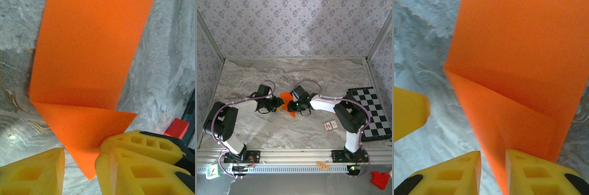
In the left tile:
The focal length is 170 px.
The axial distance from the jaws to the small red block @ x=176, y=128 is 23.8 centimeters.
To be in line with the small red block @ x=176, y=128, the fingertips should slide 20.8 centimeters to the right.
